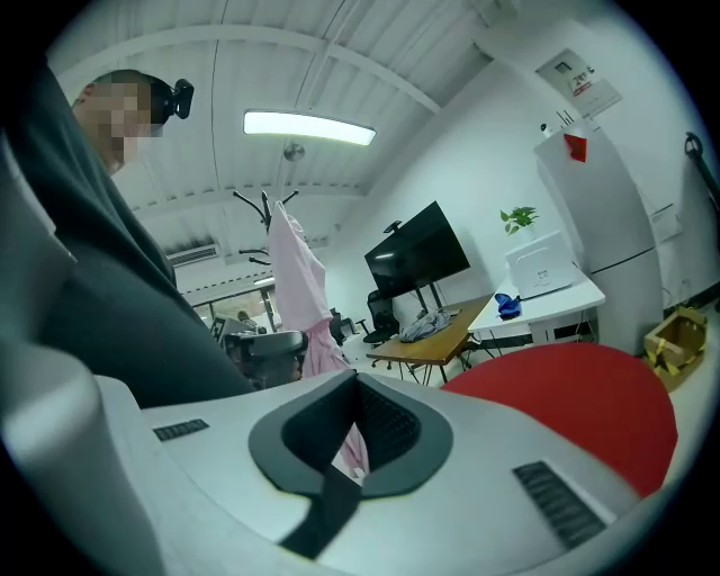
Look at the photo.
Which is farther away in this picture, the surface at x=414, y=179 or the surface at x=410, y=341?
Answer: surface at x=414, y=179
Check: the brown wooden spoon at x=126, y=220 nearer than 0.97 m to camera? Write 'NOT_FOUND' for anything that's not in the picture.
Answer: NOT_FOUND
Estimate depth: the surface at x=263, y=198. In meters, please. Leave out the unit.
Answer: 0.72
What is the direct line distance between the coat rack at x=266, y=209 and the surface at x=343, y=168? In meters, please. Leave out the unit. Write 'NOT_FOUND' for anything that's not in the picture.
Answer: 1.93
